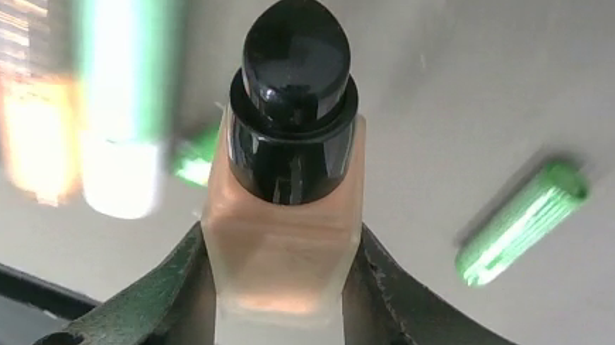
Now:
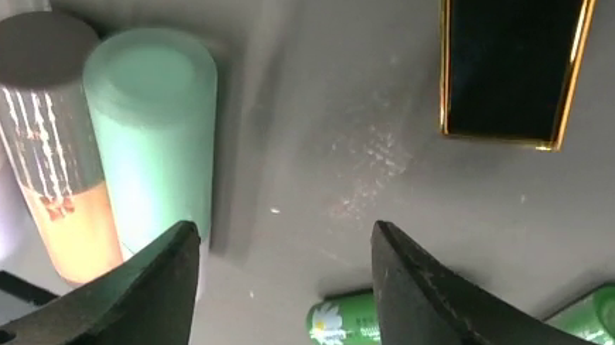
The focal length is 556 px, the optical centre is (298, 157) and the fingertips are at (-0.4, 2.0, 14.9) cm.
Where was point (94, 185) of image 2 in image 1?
[69, 79]
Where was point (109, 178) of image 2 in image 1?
[87, 62]
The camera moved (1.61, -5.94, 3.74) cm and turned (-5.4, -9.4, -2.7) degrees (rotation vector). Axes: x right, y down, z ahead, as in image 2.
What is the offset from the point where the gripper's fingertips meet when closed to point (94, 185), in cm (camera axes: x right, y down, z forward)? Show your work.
Same point in image 1: (69, 79)
Lens distortion: small
With the camera's turn undone = (69, 79) rotated by (5.4, 9.4, 2.7) degrees = (172, 22)
Disparity in y = 22 - 185 = -163 px
Pixels from centre = 22 - 157 = -135 px
Depth = (focal length · move down - pixels from centre · move ahead) / disparity = (556 · (-5.94) - (-135) · 3.74) / (-163) = (-3302.64 - (-504.9)) / (-163) = -2797.74 / (-163) = 17.2 cm
Right of the camera = (x - centre x) · depth / focal length = (94 - 298) · 17.2 / 556 = -6.3 cm
Down from the camera = (y - centre y) · depth / focal length = (185 - 157) · 17.2 / 556 = 0.9 cm
Offset = (right, down, depth) - fingertips = (-6.3, 0.9, 17.2) - (-0.4, 2.0, 14.9) = (-5.9, -1.1, 2.3) cm
Between the fingers? no
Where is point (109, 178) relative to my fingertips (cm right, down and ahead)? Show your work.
Same point in image 1: (87, 62)
Lens distortion: small
With the camera's turn undone = (87, 62) rotated by (5.4, 9.4, 2.7) degrees = (189, 5)
Disparity in y = 5 - 178 = -173 px
Pixels from centre = 5 - 157 = -152 px
Depth = (focal length · move down - pixels from centre · move ahead) / disparity = (556 · (-5.94) - (-152) · 3.74) / (-173) = (-3302.64 - (-568.48)) / (-173) = -2734.16 / (-173) = 15.8 cm
Right of the camera = (x - centre x) · depth / focal length = (109 - 298) · 15.8 / 556 = -5.4 cm
Down from the camera = (y - centre y) · depth / focal length = (178 - 157) · 15.8 / 556 = 0.6 cm
Offset = (right, down, depth) - fingertips = (-5.4, 0.6, 15.8) - (-0.4, 2.0, 14.9) = (-5.0, -1.4, 0.9) cm
Between the fingers? no
